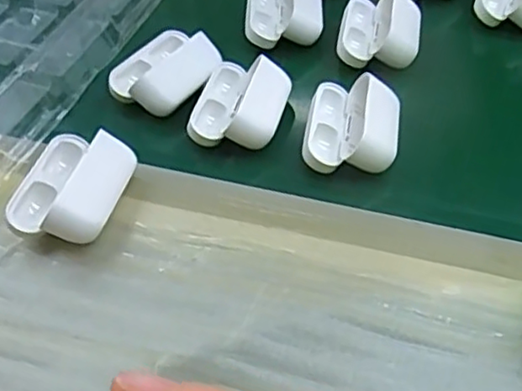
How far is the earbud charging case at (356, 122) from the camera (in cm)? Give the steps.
Edges: (367, 71), (367, 172)
Physical size ≈ 5.9 cm
Size in the image = 172 - 71 = 101 px
Focal length ≈ 650 px
Distance from the camera = focal length · physical size / size in the image = 650 · 5.9 / 101 = 38.0 cm
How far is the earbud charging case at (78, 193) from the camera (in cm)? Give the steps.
Edges: (103, 129), (35, 233)
Physical size ≈ 6.7 cm
Size in the image = √((103 - 35)² + (233 - 129)²) = 124 px
Distance from the camera = focal length · physical size / size in the image = 650 · 6.7 / 124 = 35.1 cm
